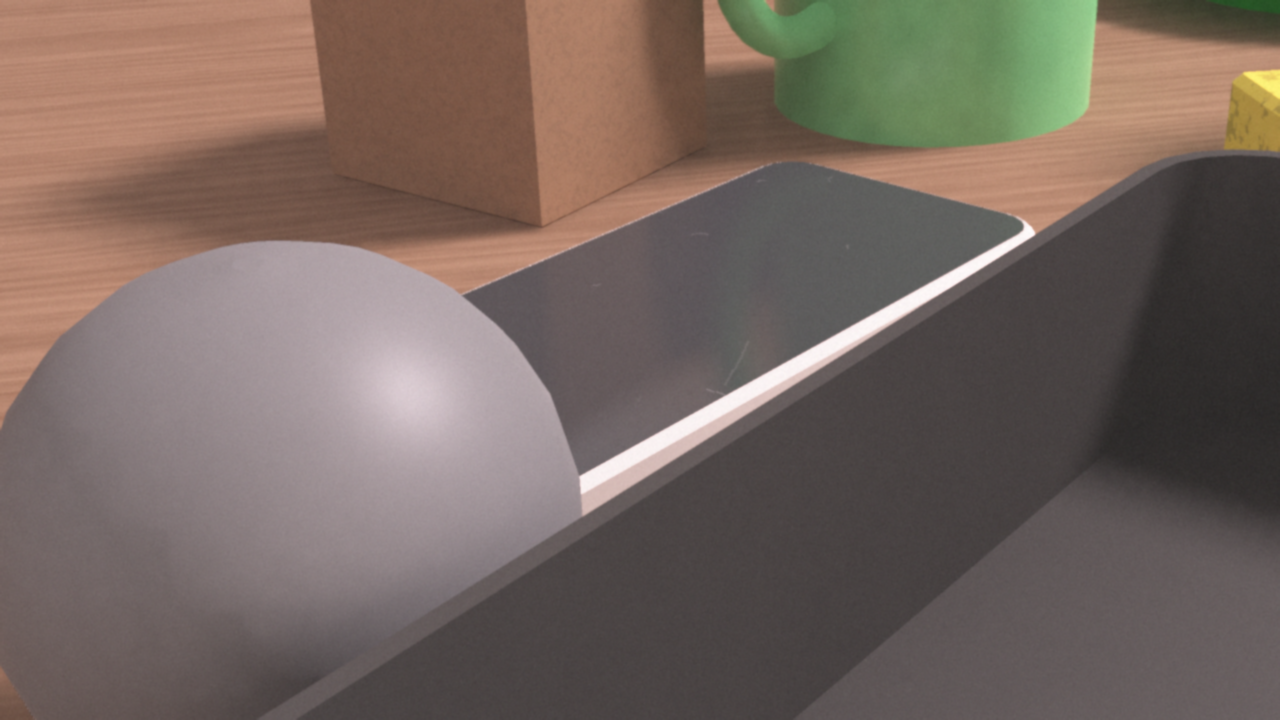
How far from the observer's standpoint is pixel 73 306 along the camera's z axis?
0.332 meters

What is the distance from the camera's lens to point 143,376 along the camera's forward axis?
0.528 ft

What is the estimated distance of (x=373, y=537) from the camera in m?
0.157

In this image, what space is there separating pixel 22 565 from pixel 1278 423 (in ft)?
0.627

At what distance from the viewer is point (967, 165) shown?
384mm

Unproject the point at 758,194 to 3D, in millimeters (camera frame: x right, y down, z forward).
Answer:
(25, -35, 349)

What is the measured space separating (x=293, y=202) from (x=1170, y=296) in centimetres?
20.7

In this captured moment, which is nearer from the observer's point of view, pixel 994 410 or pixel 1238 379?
pixel 994 410

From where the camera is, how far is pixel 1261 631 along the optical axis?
214 mm

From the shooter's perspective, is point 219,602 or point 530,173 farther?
point 530,173

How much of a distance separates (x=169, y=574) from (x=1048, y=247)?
125mm

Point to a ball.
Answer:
(260,480)

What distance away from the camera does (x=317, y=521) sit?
0.156m

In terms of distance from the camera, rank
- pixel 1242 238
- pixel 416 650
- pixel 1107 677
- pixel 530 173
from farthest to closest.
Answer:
pixel 530 173 → pixel 1242 238 → pixel 1107 677 → pixel 416 650

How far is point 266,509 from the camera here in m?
0.155

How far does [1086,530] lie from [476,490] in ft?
0.357

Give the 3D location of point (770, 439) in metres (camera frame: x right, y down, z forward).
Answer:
(0.014, 0.009, 0.180)

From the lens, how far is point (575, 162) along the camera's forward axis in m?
0.362
